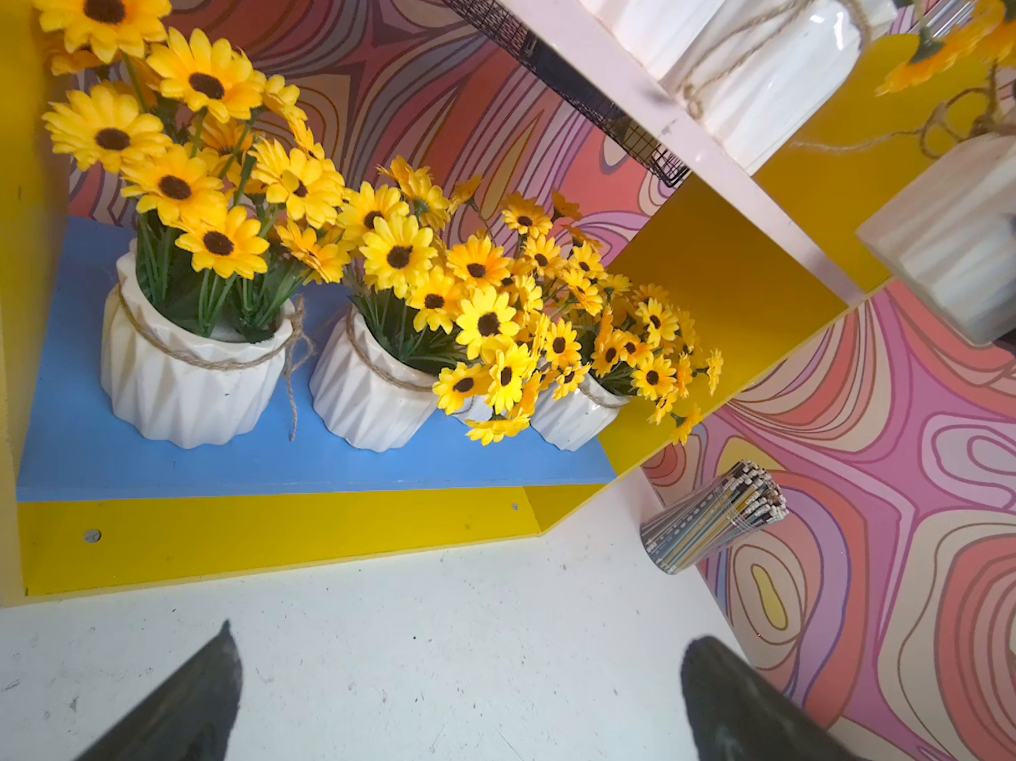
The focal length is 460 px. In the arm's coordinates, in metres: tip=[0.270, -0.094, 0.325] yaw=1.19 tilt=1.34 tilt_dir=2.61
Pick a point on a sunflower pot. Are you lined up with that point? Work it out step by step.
Sunflower pot: at (371, 398)
Where the gripper would land if lowered straight down: below the image
Error right in the image ≈ 0.006 m
Error up in the image ≈ 0.185 m
Image right, in the arm's axes = (cos(yaw), sin(yaw)) = (cos(1.19), sin(1.19)) = (0.372, 0.928)
Image up, in the arm's axes = (-sin(yaw), cos(yaw)) = (-0.928, 0.372)
Move = error right × image right + error up × image up = 0.006 × (0.372, 0.928) + 0.185 × (-0.928, 0.372) = (-0.169, 0.074) m
Goal = tip + move = (0.270, -0.094) + (-0.169, 0.074) = (0.101, -0.020) m
Length of the move = √((-0.169)² + 0.074²) = 0.184 m
Lined up (within 0.02 m)? 0.184 ≥ 0.02, so no
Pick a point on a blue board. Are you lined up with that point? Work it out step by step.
Blue board: at (90, 458)
Where the gripper would land if lowered straight down: below the image
Error right in the image ≈ -0.118 m
Error up in the image ≈ 0.119 m
Image right, in the arm's axes = (cos(yaw), sin(yaw)) = (cos(1.19), sin(1.19)) = (0.372, 0.928)
Image up, in the arm's axes = (-sin(yaw), cos(yaw)) = (-0.928, 0.372)
Move = error right × image right + error up × image up = -0.118 × (0.372, 0.928) + 0.119 × (-0.928, 0.372) = (-0.154, -0.065) m
Goal = tip + move = (0.270, -0.094) + (-0.154, -0.065) = (0.116, -0.159) m
Length of the move = √((-0.154)² + (-0.065)²) = 0.167 m
Lined up (within 0.02 m)? 0.167 ≥ 0.02, so no
